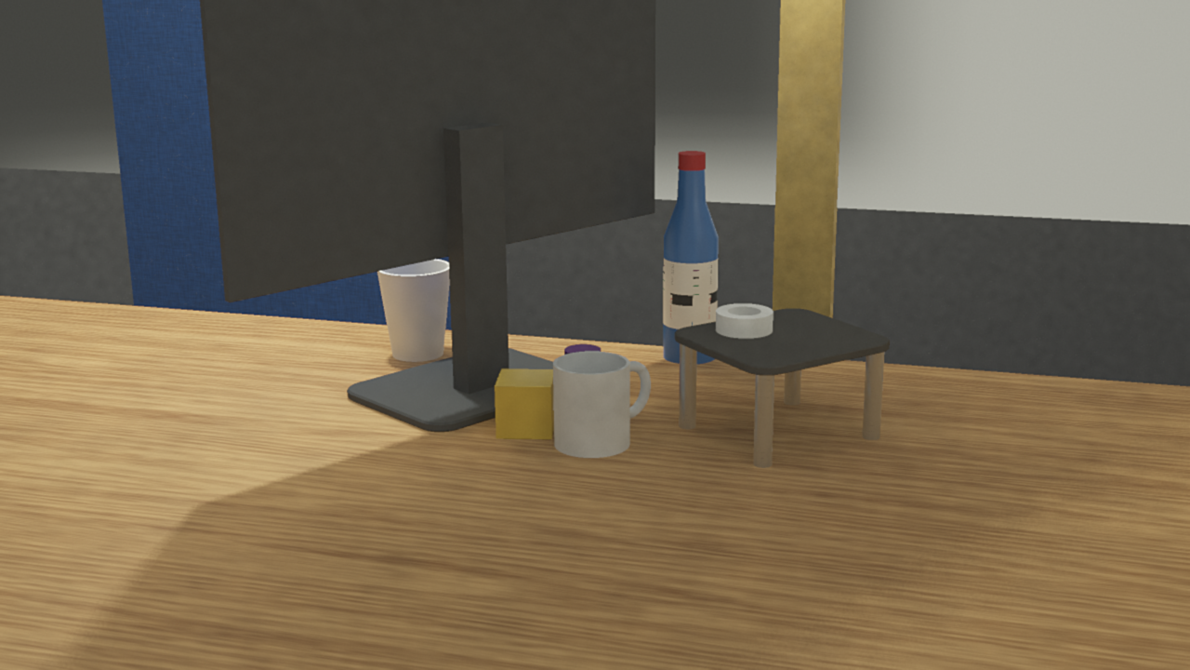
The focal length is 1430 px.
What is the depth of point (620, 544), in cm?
113.7
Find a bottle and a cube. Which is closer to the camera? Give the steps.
Bottle: pixel (689, 258), depth: about 155.2 cm
Cube: pixel (524, 404), depth: about 135.6 cm
Comparison: 135.6 < 155.2
Closer to the camera: cube
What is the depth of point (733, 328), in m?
1.35
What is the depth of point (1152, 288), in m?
4.65
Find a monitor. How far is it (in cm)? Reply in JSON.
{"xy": [424, 155], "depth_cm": 139.7}
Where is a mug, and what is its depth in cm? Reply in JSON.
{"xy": [595, 403], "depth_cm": 130.4}
